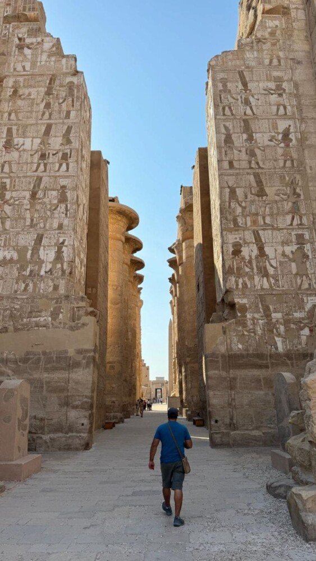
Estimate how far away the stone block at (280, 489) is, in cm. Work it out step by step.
Edge pixels: (265, 485), (295, 485)
Actual span ≈ 31.8 cm
Span in the image = 295 - 265 = 30 px
Focal length ≈ 400 px
Distance from the camera = focal length * actual span / span in the image = 400 * 31.8 / 30 = 424.0 cm
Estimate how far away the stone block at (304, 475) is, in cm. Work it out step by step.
Edge pixels: (291, 473), (314, 481)
Actual span ≈ 24.6 cm
Span in the image = sqrt((314 - 291)^2 + (481 - 473)^2) = 24 px
Distance from the camera = focal length * actual span / span in the image = 400 * 24.6 / 24 = 410.0 cm
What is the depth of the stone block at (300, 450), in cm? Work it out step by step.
Edge pixels: (294, 435), (306, 469)
Actual span ≈ 36.5 cm
Span in the image = sqrt((306 - 294)^2 + (469 - 435)^2) = 36 px
Distance from the camera = focal length * actual span / span in the image = 400 * 36.5 / 36 = 405.6 cm
